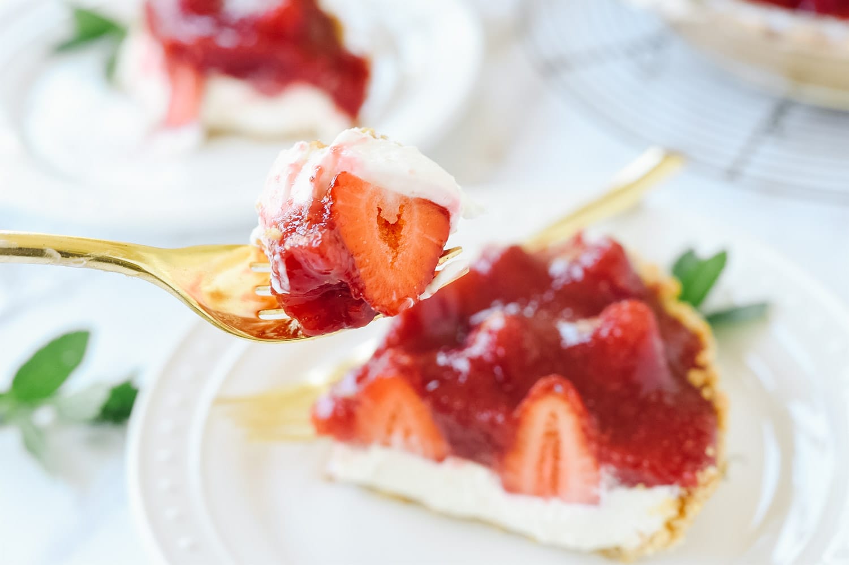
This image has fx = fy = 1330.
Q1. Which would the camera see as farther away: the gold fork at [302, 395] or the strawberry half at [388, 242]? Answer in a sentence.
A1. The gold fork is the farther one.

Q2. Tell me how wide the slice of strawberry pie at [543, 403] is. Give it in mm. Answer in a sentence.
A2. My estimate is 72 mm.

Q3. How wide does the hand have to open to take the strawberry half at [388, 242]? Give it in mm. Answer in a sentence.
A3. That'd be about 22 mm.

